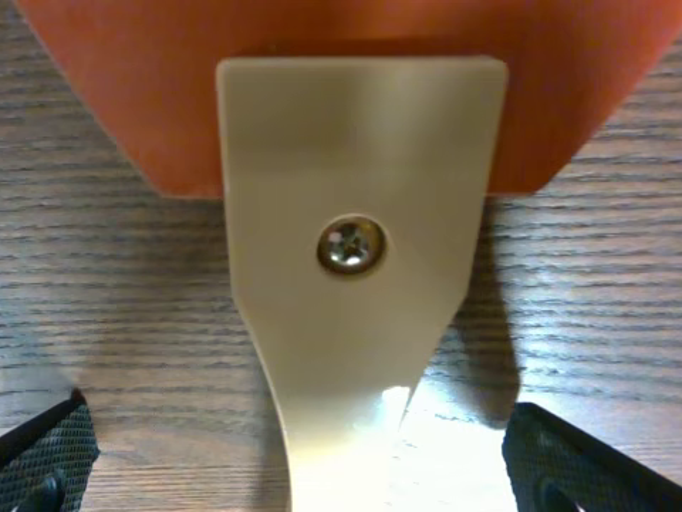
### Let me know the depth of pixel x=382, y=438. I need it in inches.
about 3.2 in

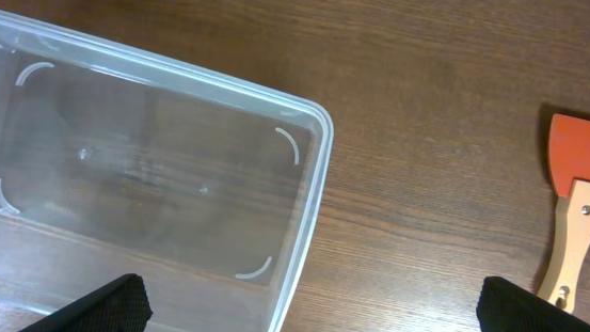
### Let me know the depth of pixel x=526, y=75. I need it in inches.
about 12.2 in

